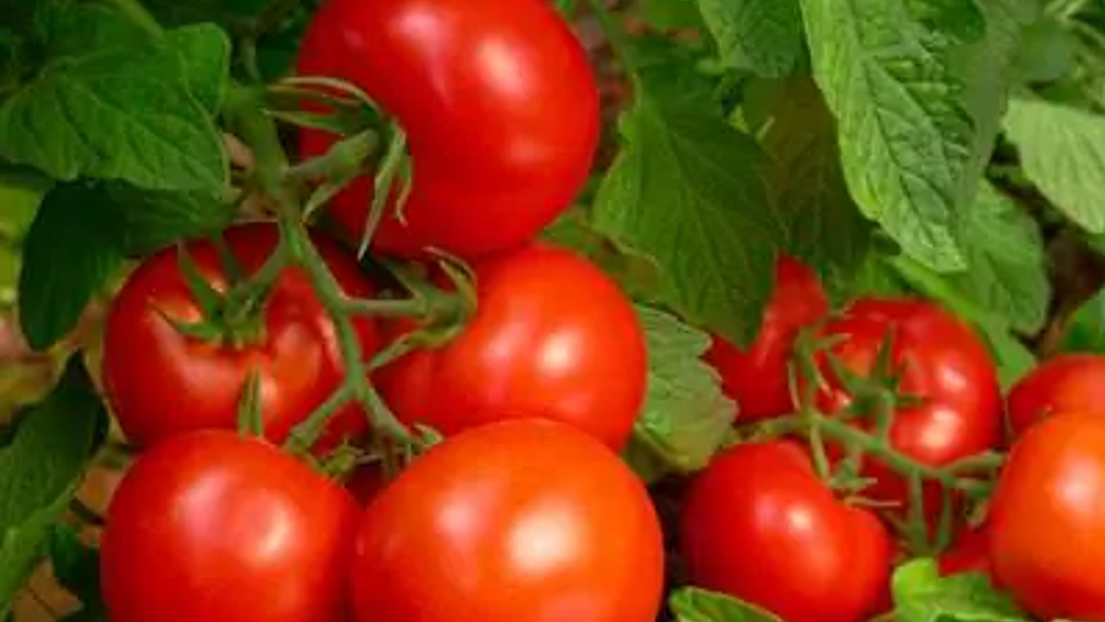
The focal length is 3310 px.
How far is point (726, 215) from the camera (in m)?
0.876
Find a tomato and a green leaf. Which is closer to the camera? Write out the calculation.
Tomato: pixel (509, 573), depth ≈ 73.6 cm
Green leaf: pixel (692, 209), depth ≈ 87.7 cm
Compare the depths: 73.6 < 87.7
Closer: tomato
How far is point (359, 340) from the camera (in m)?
0.795
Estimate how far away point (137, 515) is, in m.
0.760
